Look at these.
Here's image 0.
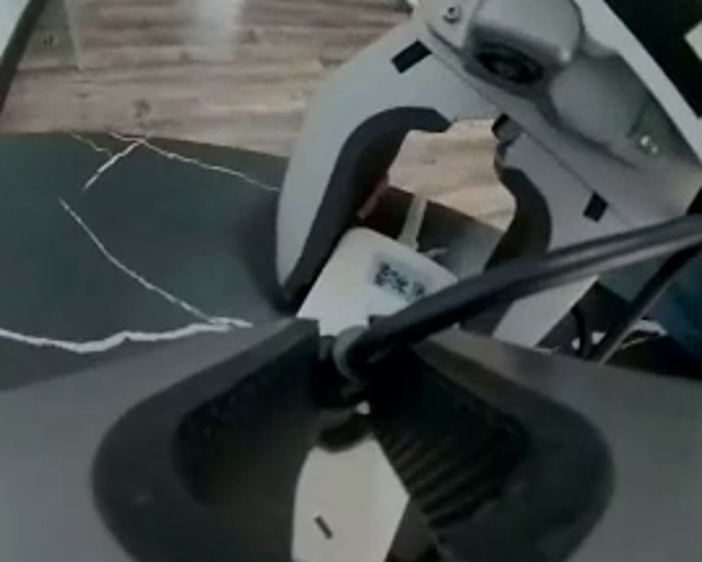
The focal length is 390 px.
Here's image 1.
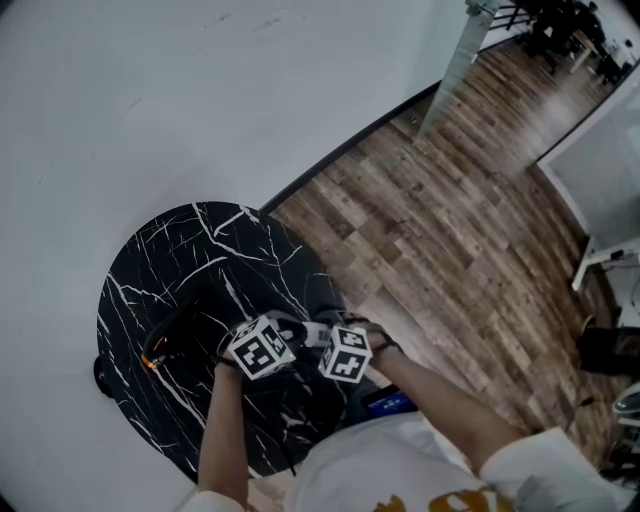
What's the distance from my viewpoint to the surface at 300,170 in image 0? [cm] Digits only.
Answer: 12.4
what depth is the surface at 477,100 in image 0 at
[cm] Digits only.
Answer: 9.4
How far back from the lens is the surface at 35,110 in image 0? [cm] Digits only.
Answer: 87.9
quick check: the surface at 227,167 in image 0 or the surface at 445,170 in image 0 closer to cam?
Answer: surface at 227,167 in image 0
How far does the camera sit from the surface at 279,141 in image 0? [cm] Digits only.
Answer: 109.3
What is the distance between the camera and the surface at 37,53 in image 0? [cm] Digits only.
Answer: 93.0
